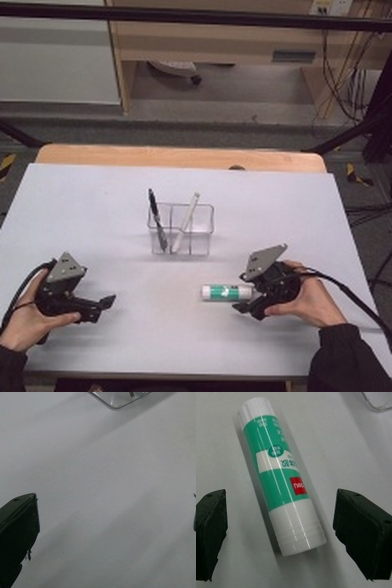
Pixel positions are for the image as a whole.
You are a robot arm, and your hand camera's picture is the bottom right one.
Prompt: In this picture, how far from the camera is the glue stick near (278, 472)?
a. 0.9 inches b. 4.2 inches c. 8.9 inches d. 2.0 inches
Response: b

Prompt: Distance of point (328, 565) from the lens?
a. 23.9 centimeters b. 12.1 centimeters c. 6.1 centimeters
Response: b

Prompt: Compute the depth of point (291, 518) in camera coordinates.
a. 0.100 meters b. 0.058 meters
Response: a

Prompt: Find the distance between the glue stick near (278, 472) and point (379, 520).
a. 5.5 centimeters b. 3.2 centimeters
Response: a

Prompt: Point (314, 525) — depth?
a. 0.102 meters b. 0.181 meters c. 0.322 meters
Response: a

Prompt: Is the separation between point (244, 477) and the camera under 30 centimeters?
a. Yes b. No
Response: a

